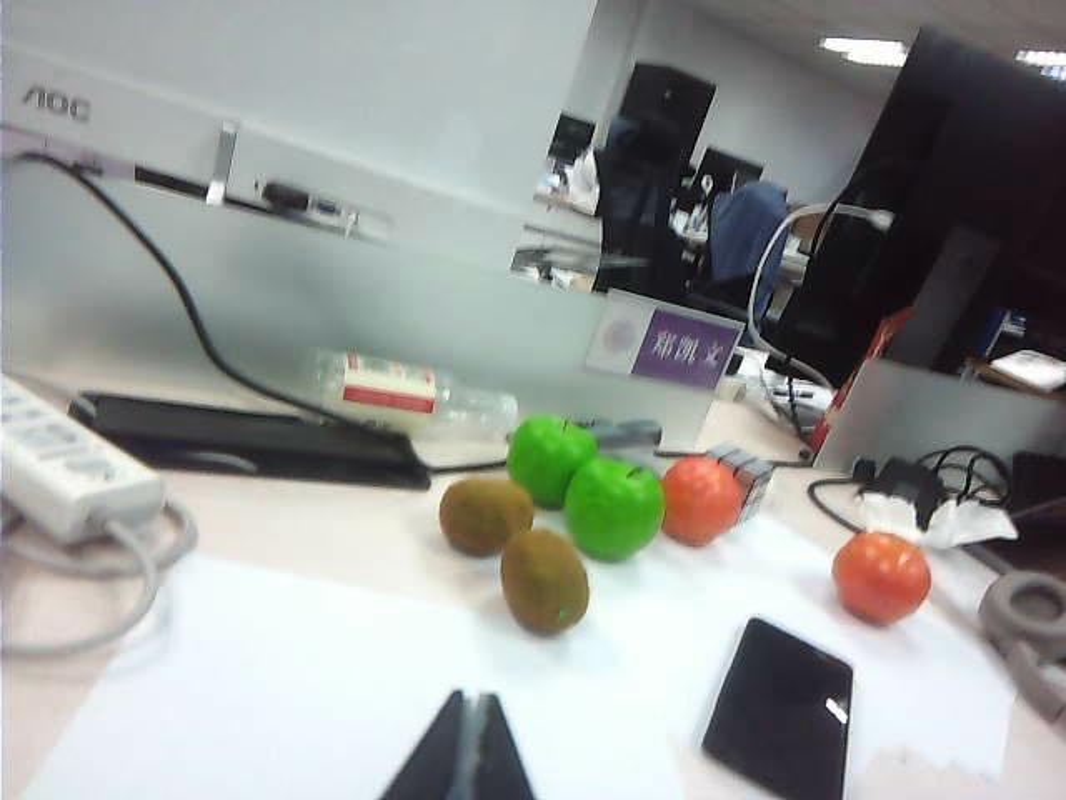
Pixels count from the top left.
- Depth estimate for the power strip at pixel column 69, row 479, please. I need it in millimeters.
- The power strip at pixel column 69, row 479 sits about 418 mm away.
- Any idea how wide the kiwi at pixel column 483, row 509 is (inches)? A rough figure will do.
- Roughly 3 in.
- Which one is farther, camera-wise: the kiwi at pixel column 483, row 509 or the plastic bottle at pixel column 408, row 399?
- The plastic bottle lies farther out.
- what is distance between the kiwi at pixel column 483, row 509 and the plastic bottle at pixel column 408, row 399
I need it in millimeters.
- Estimated: 178 mm.
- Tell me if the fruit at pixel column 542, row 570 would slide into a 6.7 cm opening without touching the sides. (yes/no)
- yes
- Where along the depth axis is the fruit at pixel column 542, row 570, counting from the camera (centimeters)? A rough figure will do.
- Its depth is about 47 cm.
